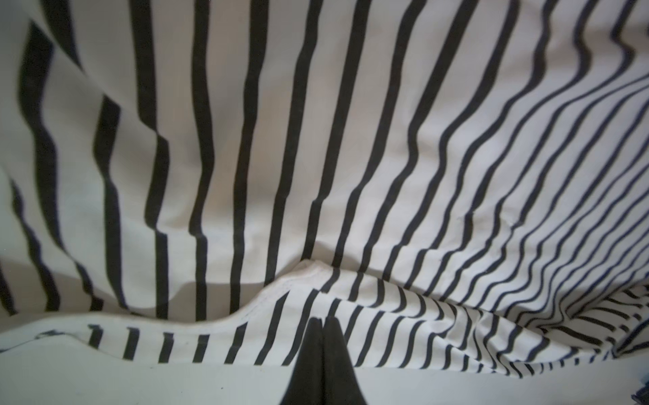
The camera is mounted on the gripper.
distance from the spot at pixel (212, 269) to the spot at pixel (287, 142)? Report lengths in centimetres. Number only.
7.8

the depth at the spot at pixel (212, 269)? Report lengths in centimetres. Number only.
12.4

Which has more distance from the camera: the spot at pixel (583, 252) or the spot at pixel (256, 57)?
spot at pixel (583, 252)

